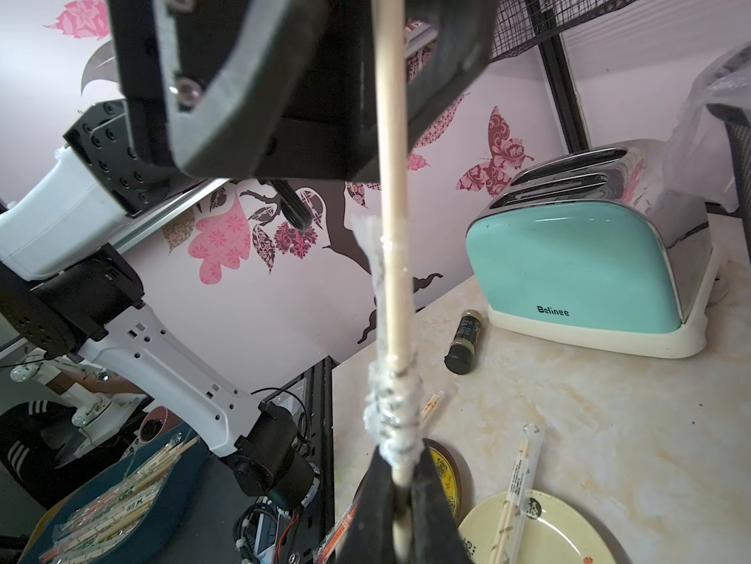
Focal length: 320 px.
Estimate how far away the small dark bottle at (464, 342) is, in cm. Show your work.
Actual size ≈ 11.2 cm
Endpoints: (454, 373), (475, 310)
Size in pixels = √((475 - 454)² + (373 - 310)²) = 66 px
Depth = focal length × actual size / size in pixels = 320 × 11.2 / 66 = 54.3 cm
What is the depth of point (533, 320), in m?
0.470
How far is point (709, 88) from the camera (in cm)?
18.7
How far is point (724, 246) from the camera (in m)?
0.449
